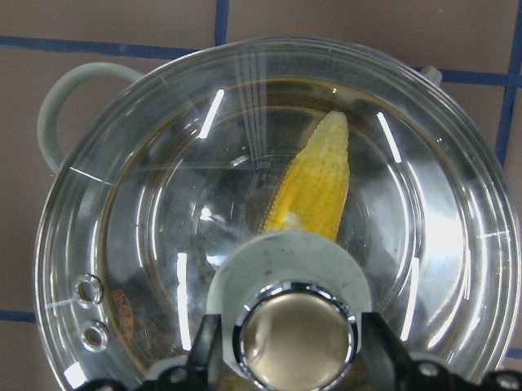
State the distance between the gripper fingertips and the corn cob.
9.7 centimeters.

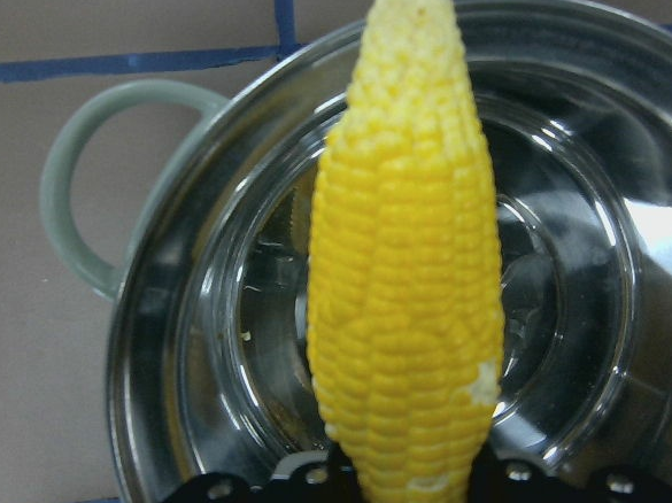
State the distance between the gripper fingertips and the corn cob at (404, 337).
6.0 centimeters.

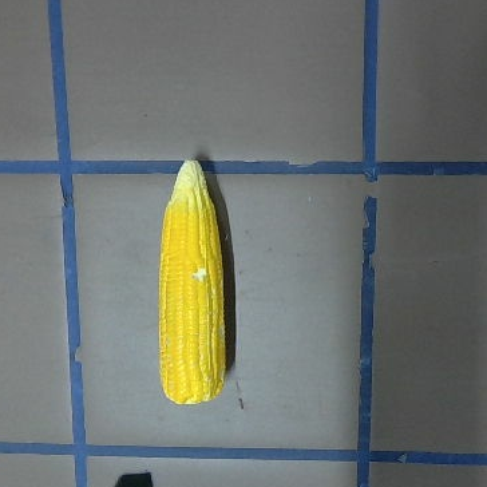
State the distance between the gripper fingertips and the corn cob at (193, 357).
32.3 centimeters.

